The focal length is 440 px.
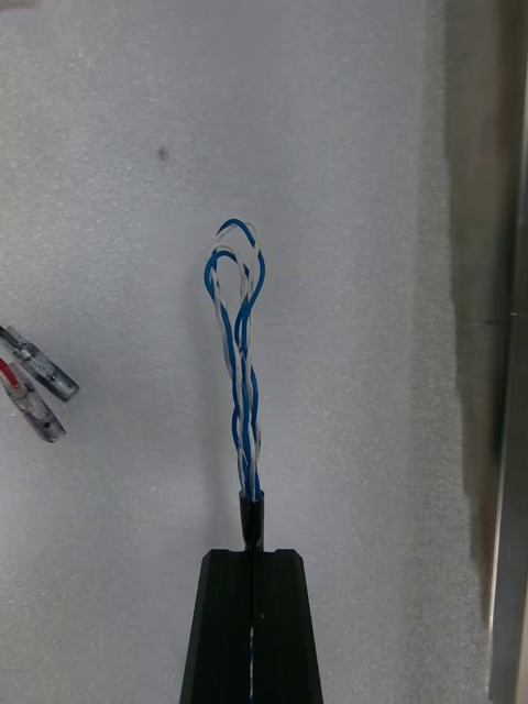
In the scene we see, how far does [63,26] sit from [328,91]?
62mm

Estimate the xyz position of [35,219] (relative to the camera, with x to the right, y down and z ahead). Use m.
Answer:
(-0.052, -0.031, 0.102)

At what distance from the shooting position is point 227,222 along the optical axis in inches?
4.29

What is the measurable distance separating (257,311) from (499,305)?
0.239 feet

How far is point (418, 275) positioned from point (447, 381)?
3.5 centimetres

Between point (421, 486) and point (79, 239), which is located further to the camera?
point (421, 486)

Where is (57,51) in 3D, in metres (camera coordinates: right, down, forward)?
(-0.044, -0.066, 0.095)

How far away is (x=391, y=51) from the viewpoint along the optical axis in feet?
0.349

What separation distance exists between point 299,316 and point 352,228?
27 mm

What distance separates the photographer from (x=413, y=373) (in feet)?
0.424

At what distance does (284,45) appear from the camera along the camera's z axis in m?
0.102

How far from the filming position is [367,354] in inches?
4.91

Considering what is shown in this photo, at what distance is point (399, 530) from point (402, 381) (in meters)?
0.052

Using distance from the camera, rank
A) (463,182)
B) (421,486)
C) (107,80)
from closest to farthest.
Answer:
1. (107,80)
2. (463,182)
3. (421,486)

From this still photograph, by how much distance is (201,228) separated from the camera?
109mm

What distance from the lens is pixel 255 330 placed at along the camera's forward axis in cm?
11.7

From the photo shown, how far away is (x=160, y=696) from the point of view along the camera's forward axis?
0.457 feet

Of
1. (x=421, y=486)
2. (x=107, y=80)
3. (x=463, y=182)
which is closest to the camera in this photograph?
(x=107, y=80)

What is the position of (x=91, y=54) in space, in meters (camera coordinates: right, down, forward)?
(-0.036, -0.067, 0.096)

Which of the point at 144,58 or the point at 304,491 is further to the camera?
the point at 304,491

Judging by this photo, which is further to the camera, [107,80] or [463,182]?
[463,182]

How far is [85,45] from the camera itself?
0.095 metres
